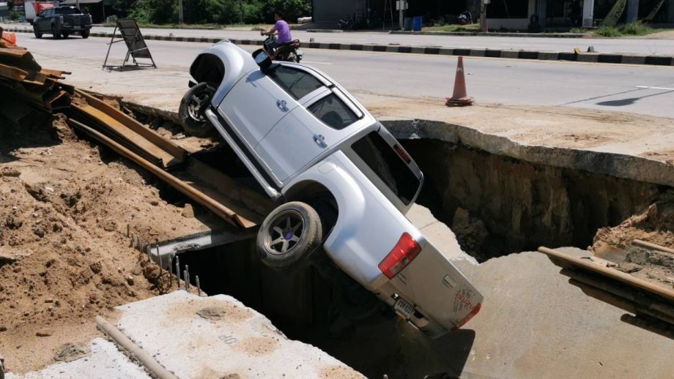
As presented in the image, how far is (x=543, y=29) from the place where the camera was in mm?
34362

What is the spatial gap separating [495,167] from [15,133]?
6685 millimetres

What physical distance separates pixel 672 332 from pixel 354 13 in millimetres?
42119

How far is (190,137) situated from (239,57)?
6.75 ft

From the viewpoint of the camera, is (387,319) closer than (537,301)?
No

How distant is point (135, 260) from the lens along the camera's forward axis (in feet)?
24.1

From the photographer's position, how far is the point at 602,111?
10.3 metres

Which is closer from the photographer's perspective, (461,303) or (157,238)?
(461,303)

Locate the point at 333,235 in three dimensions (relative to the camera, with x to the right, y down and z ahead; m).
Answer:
(-0.03, 0.39, 6.14)

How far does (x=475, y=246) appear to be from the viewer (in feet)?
29.3

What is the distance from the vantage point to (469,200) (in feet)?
30.6

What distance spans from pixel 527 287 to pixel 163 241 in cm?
390

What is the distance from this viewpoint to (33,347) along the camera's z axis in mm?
5132

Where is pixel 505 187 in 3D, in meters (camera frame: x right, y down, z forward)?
(2.01, -0.02, 8.74)

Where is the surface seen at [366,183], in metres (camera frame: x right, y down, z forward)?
(0.27, -0.06, 6.54)

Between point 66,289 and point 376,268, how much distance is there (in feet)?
8.18

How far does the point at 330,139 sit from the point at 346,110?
0.47 meters

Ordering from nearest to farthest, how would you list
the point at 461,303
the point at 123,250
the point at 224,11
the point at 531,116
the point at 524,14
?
1. the point at 461,303
2. the point at 123,250
3. the point at 531,116
4. the point at 524,14
5. the point at 224,11

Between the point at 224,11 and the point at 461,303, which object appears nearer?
the point at 461,303

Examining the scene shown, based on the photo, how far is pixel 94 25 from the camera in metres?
54.9

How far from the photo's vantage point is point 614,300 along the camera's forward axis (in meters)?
4.75

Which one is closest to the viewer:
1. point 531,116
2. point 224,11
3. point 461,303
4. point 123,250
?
point 461,303

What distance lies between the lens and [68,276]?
19.7ft
